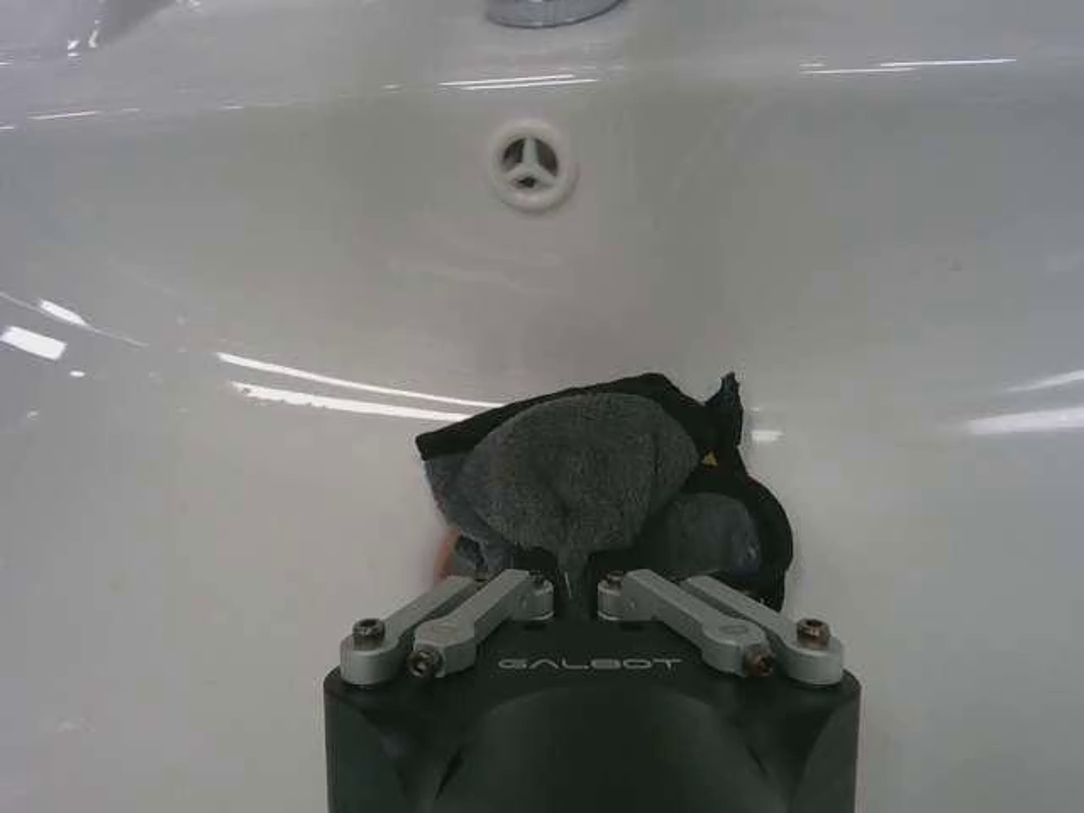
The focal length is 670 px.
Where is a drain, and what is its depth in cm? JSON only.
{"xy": [532, 168], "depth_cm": 20.2}
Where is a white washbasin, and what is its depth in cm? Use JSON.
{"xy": [268, 271], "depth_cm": 24.5}
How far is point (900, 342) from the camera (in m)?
0.200
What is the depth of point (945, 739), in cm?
18.7
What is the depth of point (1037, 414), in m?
0.196
